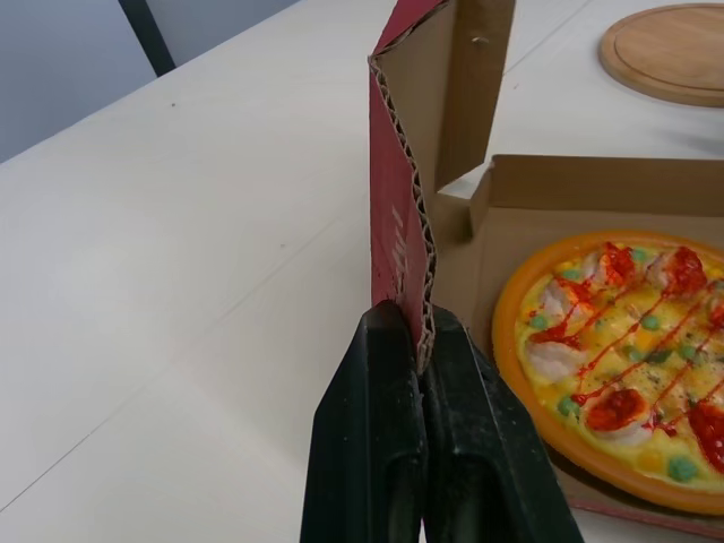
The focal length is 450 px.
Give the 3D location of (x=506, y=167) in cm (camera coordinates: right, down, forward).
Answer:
(9.9, -7.2, 30.8)

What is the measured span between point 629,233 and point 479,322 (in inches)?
4.37

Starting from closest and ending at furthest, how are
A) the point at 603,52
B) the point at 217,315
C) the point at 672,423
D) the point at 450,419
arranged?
the point at 450,419 < the point at 672,423 < the point at 217,315 < the point at 603,52

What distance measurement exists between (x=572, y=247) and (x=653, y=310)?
58 mm

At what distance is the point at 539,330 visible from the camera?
0.247 m

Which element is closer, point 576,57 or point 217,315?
point 217,315

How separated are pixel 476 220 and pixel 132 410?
0.260m

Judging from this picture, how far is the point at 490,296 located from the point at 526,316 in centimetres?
3.4

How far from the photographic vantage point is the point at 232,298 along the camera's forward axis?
33.1 centimetres

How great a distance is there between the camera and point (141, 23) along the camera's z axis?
2.746 feet

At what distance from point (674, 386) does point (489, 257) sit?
12.8 cm

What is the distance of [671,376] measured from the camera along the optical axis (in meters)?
0.218

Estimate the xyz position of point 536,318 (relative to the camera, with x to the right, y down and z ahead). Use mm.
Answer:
(99, 27, 253)

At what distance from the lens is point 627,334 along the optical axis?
0.778 feet

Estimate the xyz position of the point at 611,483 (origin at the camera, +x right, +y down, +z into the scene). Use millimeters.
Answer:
(110, 94, 196)

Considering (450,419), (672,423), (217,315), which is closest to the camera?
(450,419)

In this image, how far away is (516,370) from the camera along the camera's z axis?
0.234m

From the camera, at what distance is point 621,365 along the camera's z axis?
0.227 metres

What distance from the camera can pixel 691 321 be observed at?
9.25 inches

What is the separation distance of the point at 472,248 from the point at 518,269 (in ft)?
0.132

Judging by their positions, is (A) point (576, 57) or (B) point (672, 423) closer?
(B) point (672, 423)

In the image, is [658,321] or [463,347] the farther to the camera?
[658,321]

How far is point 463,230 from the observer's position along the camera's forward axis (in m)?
0.310
